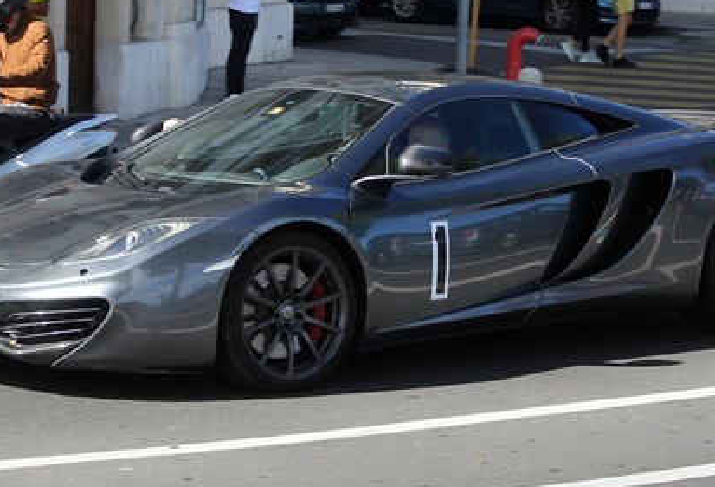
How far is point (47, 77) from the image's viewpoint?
11576 millimetres

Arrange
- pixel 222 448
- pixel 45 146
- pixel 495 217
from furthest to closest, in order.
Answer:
1. pixel 45 146
2. pixel 495 217
3. pixel 222 448

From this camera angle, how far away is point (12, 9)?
11591mm

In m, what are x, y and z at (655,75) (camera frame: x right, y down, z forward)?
(3.48, -1.96, 23.03)

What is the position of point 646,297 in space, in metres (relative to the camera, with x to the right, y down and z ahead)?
(1.36, 0.25, 9.25)

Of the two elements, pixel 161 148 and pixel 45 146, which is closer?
pixel 161 148

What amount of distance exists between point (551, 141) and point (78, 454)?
9.75ft

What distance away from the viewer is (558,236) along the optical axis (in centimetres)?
896

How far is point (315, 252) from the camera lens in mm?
8222

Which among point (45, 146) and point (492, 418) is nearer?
point (492, 418)

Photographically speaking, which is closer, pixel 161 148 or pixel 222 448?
pixel 222 448

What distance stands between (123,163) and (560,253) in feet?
6.86

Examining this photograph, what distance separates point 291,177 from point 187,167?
2.12 feet

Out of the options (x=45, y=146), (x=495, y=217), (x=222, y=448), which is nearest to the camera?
(x=222, y=448)

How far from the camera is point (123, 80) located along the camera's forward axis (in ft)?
58.8

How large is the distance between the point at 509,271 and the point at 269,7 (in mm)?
15348

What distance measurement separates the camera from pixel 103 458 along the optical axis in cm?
717

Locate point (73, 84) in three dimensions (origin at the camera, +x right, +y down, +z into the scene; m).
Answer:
(-2.58, -1.45, 17.97)

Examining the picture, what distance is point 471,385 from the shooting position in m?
8.62

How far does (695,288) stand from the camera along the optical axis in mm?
9422

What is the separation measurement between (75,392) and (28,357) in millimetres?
350

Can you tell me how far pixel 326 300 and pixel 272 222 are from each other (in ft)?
1.44

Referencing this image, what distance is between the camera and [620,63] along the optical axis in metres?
24.0
